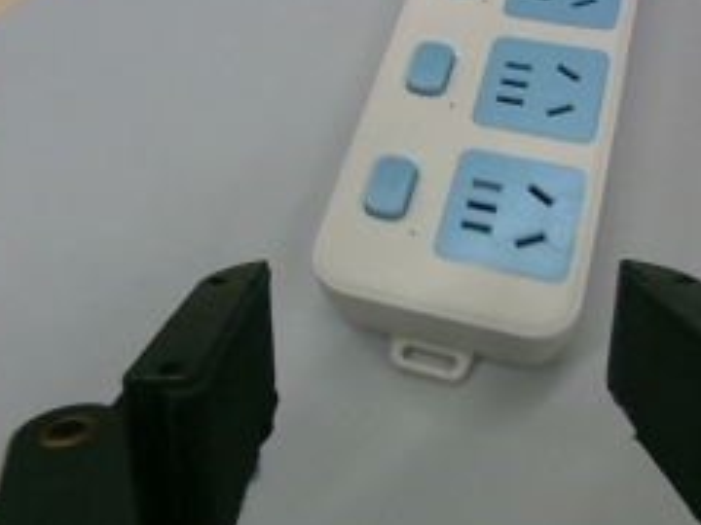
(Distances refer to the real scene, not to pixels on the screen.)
(1) How distant is point (243, 517) from point (77, 450)? Reply in plain English.
Solution: Just about 11.9 cm.
(2) Camera-wise, the strip at (474, 132) or point (39, 258), which is closer? Reply in plain English.
Solution: Looks like the strip at (474, 132).
(3) Who is nearer to the camera, point (243, 517) or point (354, 94)? Reply in plain English.
Solution: It looks like point (243, 517) is nearer.
(4) what is the distance from camera to point (603, 205) minus the distance to point (77, 450)
Reply in plain English.
Solution: About 13.1 cm further away.
(5) Does point (351, 18) fall at a range of less than 17 cm from the camera?
Solution: nope
(6) depth from camera for point (77, 106)
Reply in plain English.
Solution: 24.7 cm.
